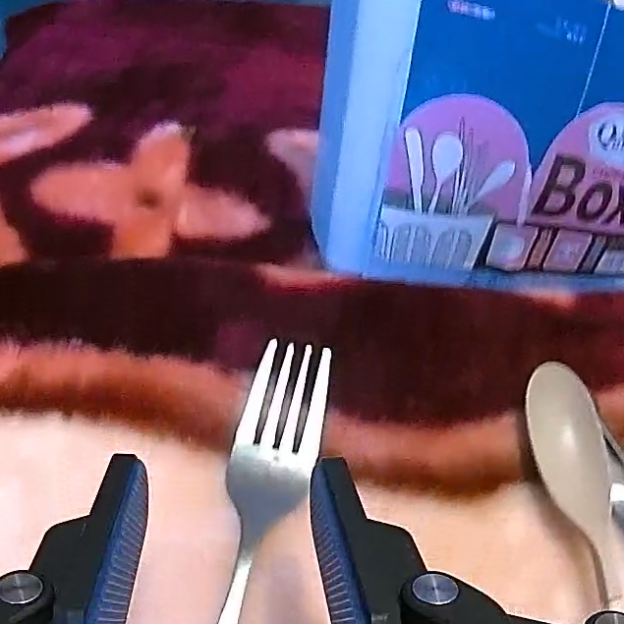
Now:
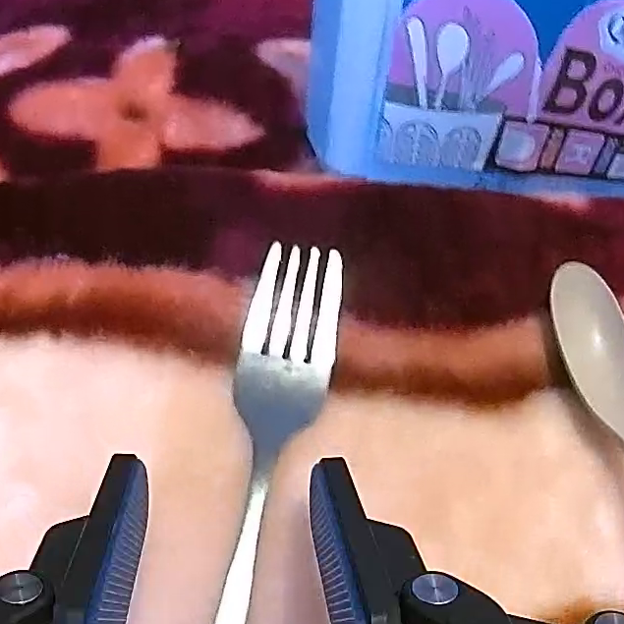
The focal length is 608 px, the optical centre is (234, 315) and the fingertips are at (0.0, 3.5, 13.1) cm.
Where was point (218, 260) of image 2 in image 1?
[219, 353]
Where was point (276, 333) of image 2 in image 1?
[268, 425]
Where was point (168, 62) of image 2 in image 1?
[183, 150]
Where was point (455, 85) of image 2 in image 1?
[449, 190]
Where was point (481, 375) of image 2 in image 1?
[455, 468]
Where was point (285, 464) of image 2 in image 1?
[269, 545]
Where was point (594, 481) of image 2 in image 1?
[555, 568]
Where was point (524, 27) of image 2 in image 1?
[516, 136]
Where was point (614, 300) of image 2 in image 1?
[588, 397]
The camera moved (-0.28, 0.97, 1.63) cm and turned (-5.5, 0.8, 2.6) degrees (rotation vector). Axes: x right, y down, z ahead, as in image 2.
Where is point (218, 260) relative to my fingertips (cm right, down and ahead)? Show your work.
Same point in image 1: (219, 353)
Lens distortion: small
With the camera's turn undone = (219, 353) rotated by (5.5, -0.8, -2.6) degrees = (211, 295)
Parallax in y = 295 - 260 = 35 px
Pixels from centre = 295 - 315 = -20 px
Depth = (focal length * move down - pixels from centre * move ahead) / parallax = (608 * 0.97 - (-20) * 1.63) / 35 = (589.76 - (-32.6)) / 35 = 622.36 / 35 = 17.8 cm
Right of the camera = (x - centre x) * depth / focal length = (218 - 234) * 17.8 / 608 = -0.5 cm
Down from the camera = (y - centre y) * depth / focal length = (260 - 315) * 17.8 / 608 = -1.6 cm
From the fingertips = (right, down, depth) - fingertips = (-0.5, -1.6, 17.8) - (0.0, 3.5, 13.1) = (-0.5, -5.1, 4.7) cm
Between the fingers? no
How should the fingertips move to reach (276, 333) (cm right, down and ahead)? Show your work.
Same point in image 1: (268, 425)
Lens distortion: small
With the camera's turn undone = (268, 425) rotated by (5.5, -0.8, -2.6) degrees = (263, 364)
Parallax in y = 364 - 333 = 31 px
Pixels from centre = 364 - 315 = 49 px
Depth = (focal length * move down - pixels from centre * move ahead) / parallax = (608 * 0.97 - 49 * 1.63) / 31 = (589.76 - 79.87) / 31 = 509.89 / 31 = 16.4 cm
Right of the camera = (x - centre x) * depth / focal length = (276 - 234) * 16.4 / 608 = 1.1 cm
Down from the camera = (y - centre y) * depth / focal length = (333 - 315) * 16.4 / 608 = 0.5 cm
From the fingertips = (right, down, depth) - fingertips = (1.1, 0.5, 16.4) - (0.0, 3.5, 13.1) = (1.1, -3.0, 3.3) cm
Between the fingers? no
